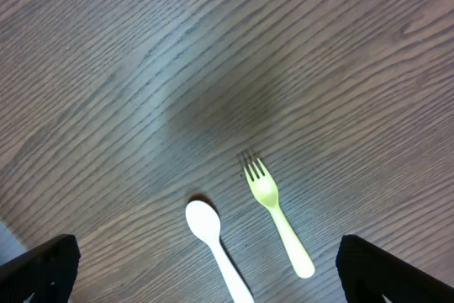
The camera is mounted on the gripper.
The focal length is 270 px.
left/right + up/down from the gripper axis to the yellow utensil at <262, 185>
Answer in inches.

2.4 inches right; 3.1 inches down.

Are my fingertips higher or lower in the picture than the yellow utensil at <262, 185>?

Lower.

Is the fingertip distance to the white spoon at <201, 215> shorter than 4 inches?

No.

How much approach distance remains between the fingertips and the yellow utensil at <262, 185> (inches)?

6.7 inches.

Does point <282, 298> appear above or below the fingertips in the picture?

Below.

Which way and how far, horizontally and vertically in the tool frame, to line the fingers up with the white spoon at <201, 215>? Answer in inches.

0.1 inches left; 4.4 inches down.

